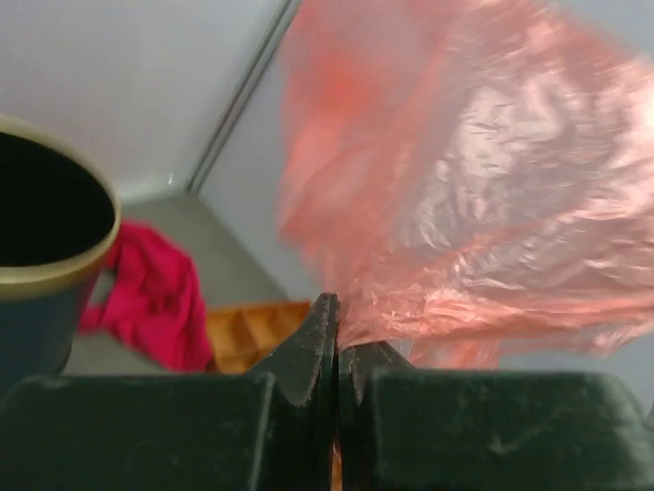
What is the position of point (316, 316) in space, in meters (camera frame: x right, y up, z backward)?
(-0.003, -0.019, -0.118)

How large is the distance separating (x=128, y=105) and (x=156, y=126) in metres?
0.091

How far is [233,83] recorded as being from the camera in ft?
2.987

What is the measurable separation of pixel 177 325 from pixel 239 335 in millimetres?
101

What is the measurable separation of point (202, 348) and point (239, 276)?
221 mm

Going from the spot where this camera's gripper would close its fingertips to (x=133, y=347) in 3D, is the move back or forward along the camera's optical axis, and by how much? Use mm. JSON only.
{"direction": "forward", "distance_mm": 515}

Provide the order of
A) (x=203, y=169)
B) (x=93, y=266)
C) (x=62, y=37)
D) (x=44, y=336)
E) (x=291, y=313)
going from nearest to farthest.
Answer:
(x=93, y=266) → (x=44, y=336) → (x=62, y=37) → (x=291, y=313) → (x=203, y=169)

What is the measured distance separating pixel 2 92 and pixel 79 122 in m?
0.126

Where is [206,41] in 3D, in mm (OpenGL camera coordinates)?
(-207, 354, -772)

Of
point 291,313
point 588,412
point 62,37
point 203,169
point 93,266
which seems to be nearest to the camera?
point 588,412

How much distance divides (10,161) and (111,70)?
0.825 feet

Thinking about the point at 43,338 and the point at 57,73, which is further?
the point at 57,73

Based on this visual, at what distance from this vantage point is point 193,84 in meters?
0.829

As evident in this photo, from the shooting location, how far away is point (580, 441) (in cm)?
3.0

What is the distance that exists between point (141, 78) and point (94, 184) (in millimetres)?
308

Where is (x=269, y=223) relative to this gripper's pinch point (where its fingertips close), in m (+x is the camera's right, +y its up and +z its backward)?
(-0.131, 0.068, -0.848)

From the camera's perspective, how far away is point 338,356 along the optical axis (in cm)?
9.1

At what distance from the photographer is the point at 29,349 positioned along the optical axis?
1.570 feet

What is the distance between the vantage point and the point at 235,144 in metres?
0.990

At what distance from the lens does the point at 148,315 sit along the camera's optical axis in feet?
2.262

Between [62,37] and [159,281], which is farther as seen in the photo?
[159,281]

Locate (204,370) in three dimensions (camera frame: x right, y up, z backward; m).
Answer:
(-0.190, -0.196, -0.695)

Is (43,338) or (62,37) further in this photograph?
(62,37)

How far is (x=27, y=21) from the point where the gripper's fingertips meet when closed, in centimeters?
61.2

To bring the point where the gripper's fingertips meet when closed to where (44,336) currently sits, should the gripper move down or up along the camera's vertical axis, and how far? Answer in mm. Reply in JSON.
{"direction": "down", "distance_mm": 78}

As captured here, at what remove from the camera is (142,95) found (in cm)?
76.3

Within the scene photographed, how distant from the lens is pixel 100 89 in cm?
69.4
